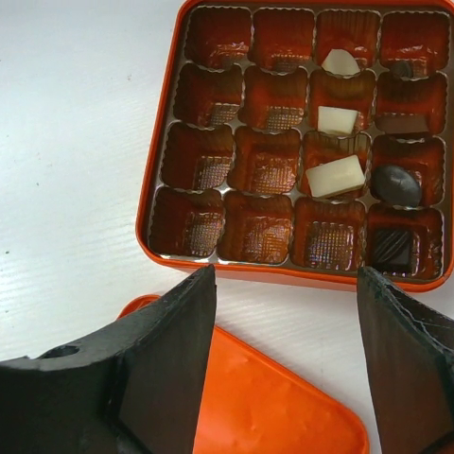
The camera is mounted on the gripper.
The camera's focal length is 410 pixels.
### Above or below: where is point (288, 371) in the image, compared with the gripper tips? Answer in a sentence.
Point (288, 371) appears below the gripper tips in the image.

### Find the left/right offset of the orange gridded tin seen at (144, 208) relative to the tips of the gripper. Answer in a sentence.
The horizontal offset in the image from the tool tip to the orange gridded tin seen at (144, 208) is 9 centimetres left.

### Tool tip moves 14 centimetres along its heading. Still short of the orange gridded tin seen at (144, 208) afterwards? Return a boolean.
false

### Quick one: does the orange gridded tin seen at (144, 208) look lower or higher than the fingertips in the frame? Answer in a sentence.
The orange gridded tin seen at (144, 208) is higher in the frame.

